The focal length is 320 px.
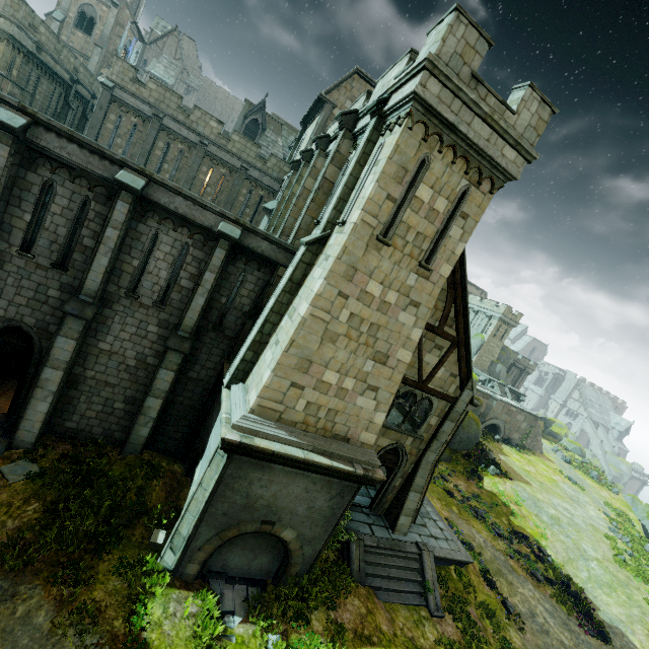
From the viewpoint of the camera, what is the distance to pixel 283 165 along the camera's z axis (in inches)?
1014

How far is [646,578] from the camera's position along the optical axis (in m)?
22.9

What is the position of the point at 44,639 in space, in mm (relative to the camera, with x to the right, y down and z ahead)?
(-6167, 6925, 7137)

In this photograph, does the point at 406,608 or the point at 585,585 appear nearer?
the point at 406,608

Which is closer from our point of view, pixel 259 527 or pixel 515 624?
pixel 259 527

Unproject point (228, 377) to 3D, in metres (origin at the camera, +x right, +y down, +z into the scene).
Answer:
(-3.18, 1.77, 10.78)

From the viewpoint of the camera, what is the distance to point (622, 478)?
2650 inches

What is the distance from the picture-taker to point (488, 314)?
5184cm

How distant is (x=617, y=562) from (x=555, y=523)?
3.91 meters

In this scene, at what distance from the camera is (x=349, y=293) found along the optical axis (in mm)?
9172

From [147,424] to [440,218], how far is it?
1236cm

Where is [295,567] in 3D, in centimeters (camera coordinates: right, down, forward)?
(-95, 797, 1065)

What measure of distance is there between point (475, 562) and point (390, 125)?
20879 millimetres

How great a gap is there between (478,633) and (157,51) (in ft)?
301

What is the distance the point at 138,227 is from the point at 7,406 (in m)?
8.72

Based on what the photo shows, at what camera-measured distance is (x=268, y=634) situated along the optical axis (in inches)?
368

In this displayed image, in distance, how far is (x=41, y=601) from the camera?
7602 millimetres

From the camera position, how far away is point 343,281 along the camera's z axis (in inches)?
356

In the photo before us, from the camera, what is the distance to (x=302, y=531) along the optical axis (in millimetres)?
10328

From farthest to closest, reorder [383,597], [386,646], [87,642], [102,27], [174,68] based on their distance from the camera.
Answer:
[174,68], [102,27], [383,597], [386,646], [87,642]

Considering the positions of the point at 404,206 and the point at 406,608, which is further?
the point at 406,608

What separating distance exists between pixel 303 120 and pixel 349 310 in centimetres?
2493

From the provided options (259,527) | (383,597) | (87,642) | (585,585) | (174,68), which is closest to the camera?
(87,642)
